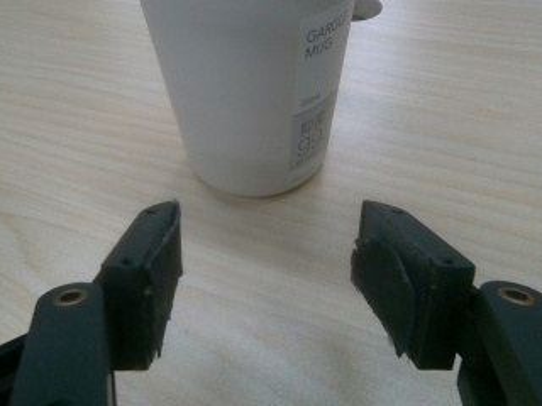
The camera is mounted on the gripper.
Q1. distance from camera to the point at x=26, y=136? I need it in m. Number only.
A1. 0.202

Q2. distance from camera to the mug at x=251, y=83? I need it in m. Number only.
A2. 0.121

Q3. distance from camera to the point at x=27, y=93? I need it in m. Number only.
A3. 0.228

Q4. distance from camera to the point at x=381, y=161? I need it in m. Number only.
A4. 0.187

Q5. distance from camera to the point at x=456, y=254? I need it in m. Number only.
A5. 0.075

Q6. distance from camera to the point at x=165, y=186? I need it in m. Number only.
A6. 0.178

